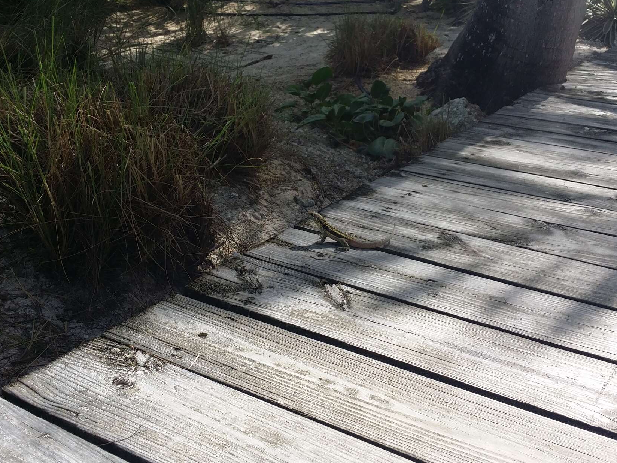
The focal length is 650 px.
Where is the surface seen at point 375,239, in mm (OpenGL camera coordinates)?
(249, -28, -2395)

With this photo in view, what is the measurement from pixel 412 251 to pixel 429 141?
2.02 metres

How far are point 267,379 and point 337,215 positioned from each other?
1082 mm

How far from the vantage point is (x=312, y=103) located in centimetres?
493

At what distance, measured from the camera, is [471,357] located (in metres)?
1.72

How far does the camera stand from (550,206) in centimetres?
267

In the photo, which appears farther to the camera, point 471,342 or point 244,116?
point 244,116

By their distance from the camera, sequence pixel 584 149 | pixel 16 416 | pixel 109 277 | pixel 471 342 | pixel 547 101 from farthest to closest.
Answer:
1. pixel 547 101
2. pixel 584 149
3. pixel 109 277
4. pixel 471 342
5. pixel 16 416

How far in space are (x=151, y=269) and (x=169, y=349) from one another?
1.13 meters

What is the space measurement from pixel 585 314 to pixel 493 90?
3232mm

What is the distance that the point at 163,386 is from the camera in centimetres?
159

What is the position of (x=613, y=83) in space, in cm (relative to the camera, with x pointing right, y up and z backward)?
(220, 106, -462)

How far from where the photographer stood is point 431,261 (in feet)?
7.33

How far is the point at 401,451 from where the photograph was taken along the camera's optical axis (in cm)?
141

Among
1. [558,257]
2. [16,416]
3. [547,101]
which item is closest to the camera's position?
[16,416]

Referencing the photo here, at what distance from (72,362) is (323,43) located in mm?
6100

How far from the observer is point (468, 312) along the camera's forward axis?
1.92 metres

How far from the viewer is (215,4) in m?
8.70

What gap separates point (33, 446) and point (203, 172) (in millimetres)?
2061

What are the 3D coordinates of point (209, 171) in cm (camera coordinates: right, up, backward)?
(-51, 31, -335)

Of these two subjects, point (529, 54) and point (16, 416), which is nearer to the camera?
point (16, 416)

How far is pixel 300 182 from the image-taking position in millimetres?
3875

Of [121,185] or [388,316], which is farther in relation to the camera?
[121,185]
